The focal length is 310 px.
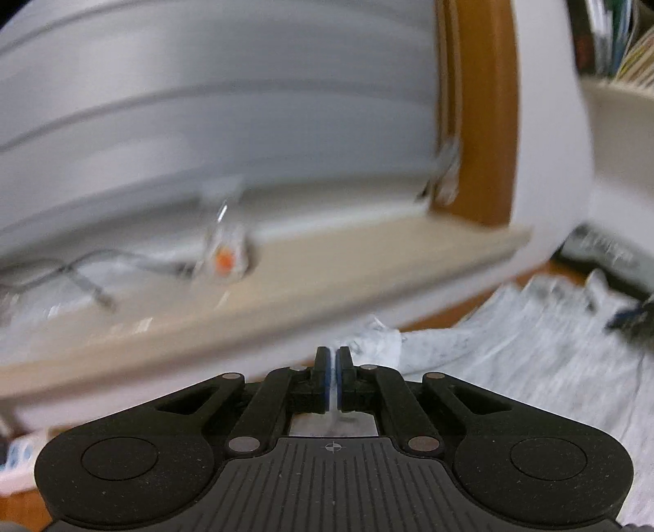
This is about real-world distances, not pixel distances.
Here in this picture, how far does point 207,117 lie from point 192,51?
7.5 centimetres

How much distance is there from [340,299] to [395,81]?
28.4 cm

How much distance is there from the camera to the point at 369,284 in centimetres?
28.7

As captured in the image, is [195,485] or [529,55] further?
[529,55]

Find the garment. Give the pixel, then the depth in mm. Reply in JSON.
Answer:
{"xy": [531, 348], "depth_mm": 308}

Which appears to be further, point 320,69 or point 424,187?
point 424,187

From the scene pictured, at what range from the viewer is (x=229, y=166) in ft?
0.92

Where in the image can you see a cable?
(69, 269)

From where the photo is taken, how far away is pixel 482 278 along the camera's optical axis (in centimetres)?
45.7

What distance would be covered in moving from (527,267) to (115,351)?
26.01 inches

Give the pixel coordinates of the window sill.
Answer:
(327, 278)

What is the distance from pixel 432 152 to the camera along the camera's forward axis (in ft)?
1.30

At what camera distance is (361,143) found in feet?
1.12

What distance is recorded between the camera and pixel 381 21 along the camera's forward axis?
0.919 ft

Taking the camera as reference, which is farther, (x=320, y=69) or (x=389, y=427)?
(x=320, y=69)

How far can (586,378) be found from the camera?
0.830ft

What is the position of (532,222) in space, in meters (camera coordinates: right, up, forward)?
(0.376, 0.104, 0.485)

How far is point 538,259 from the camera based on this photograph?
1.803 ft

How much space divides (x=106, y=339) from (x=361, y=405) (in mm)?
210

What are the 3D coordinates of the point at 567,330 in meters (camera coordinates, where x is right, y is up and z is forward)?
(0.324, -0.074, 0.329)
